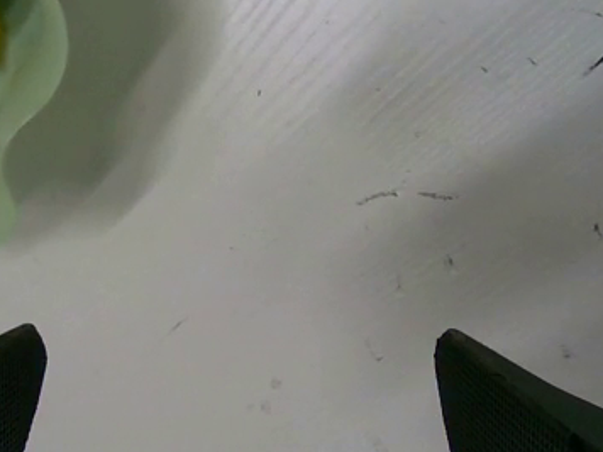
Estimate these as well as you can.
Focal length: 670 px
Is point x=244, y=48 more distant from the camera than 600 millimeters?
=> Nope
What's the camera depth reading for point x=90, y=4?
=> 256 millimeters
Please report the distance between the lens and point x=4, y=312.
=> 332 millimeters
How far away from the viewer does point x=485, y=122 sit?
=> 230 millimeters
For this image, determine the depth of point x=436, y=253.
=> 252 millimeters
